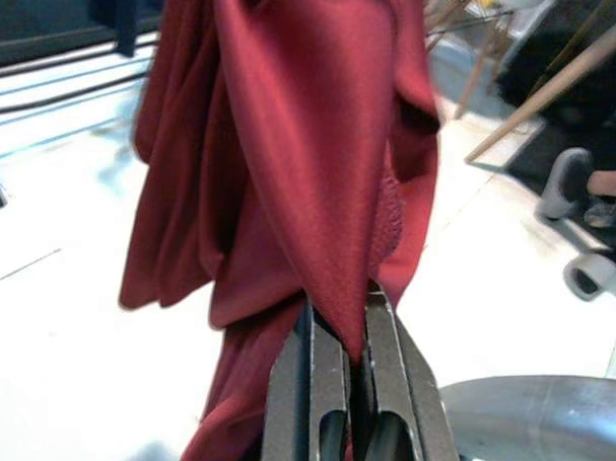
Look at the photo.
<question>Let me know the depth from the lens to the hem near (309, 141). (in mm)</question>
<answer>Approximately 94 mm.</answer>
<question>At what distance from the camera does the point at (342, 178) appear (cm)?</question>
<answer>Approximately 8.7 cm.</answer>
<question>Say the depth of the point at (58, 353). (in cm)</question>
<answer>Approximately 75.6 cm.</answer>
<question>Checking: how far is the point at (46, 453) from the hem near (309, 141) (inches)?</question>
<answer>Approximately 32.0 in.</answer>
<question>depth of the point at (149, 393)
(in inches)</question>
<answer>Approximately 29.7 in.</answer>
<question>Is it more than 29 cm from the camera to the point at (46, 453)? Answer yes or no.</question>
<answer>Yes.</answer>
